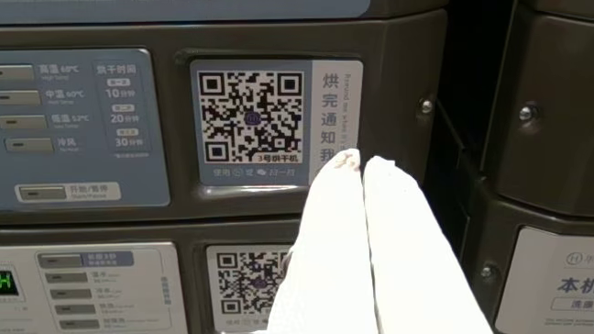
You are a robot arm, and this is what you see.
What's the actual width across the QR code label seen at (251, 100)?
A: 6 cm
B: 10 cm
A
Judging from the image, how far is the QR code label seen at (251, 100) from the square QR code sticker seen at (247, 267)?
A: 13 cm
B: 8 cm
C: 20 cm
D: 5 cm
A
Depth of the QR code label seen at (251, 100) from the viewer?
A: 63 cm
B: 35 cm
C: 20 cm
B
How far off is the square QR code sticker seen at (247, 267) from whoever took this picture?
A: 23 cm
B: 43 cm
C: 80 cm
D: 12 cm
B
